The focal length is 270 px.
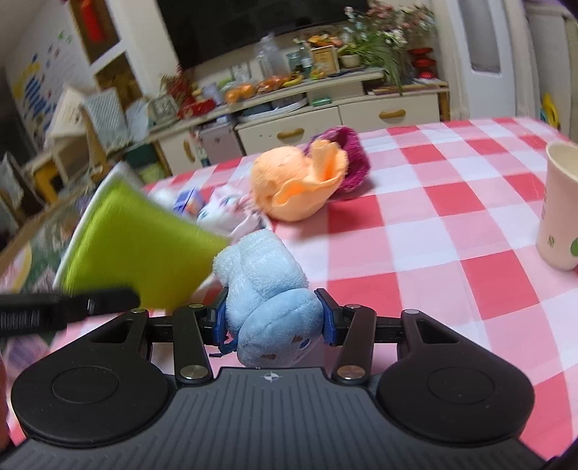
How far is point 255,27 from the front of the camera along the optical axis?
122.5 cm

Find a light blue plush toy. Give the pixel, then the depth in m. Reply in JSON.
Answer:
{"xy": [267, 289], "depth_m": 0.117}

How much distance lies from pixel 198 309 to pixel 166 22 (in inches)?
73.67

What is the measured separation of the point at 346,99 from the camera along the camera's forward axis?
1197mm

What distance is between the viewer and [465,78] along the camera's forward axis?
2.989 feet

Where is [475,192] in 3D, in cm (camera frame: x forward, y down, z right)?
(23.0, -3.8, 21.5)

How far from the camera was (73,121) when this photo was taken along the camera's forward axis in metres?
1.248

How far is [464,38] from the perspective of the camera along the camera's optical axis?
0.787 m

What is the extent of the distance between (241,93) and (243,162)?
96.9 centimetres

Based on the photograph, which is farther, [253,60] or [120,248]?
[253,60]

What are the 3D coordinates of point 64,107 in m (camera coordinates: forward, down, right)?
(1.177, -0.767, -1.351)

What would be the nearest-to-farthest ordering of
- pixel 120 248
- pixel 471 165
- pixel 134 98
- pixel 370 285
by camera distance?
pixel 120 248 < pixel 370 285 < pixel 471 165 < pixel 134 98

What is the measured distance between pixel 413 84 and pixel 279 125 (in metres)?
0.745

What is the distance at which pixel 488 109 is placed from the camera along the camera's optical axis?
3.008 feet

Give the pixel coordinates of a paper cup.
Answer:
[559, 213]

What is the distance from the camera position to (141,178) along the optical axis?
1757 mm

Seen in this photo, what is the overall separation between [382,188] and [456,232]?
106 millimetres

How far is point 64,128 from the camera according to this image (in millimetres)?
1206

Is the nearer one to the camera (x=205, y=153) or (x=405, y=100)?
(x=405, y=100)
